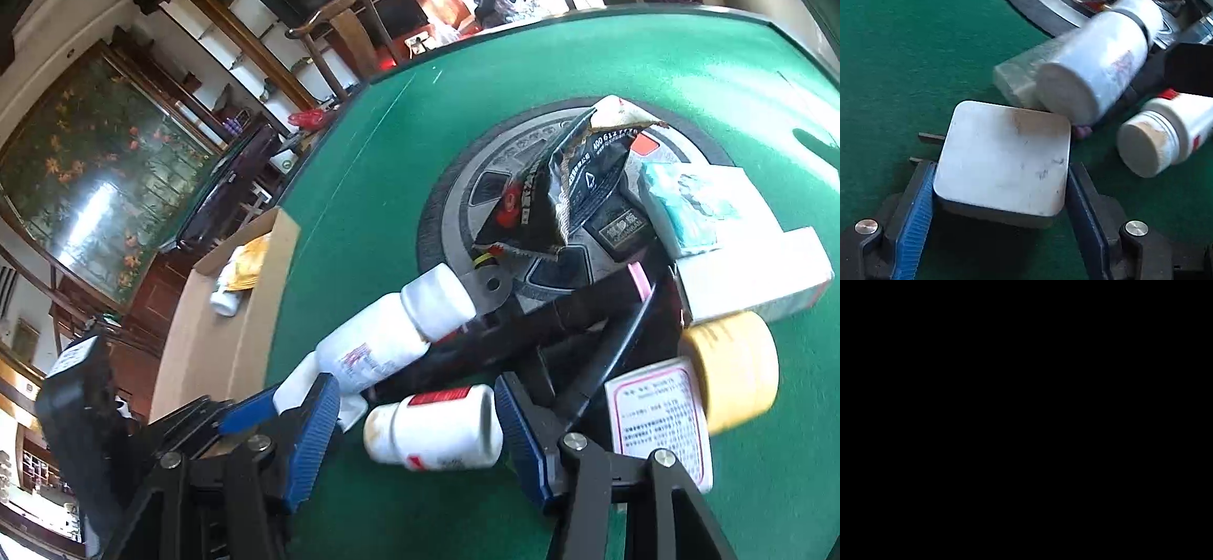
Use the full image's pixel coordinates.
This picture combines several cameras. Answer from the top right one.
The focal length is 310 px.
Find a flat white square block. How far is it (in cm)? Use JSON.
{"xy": [1003, 160], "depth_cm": 11.3}
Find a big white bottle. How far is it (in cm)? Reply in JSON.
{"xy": [1099, 65], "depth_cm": 12.3}
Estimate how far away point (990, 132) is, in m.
0.12
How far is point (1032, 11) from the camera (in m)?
0.20
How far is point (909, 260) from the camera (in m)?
0.07
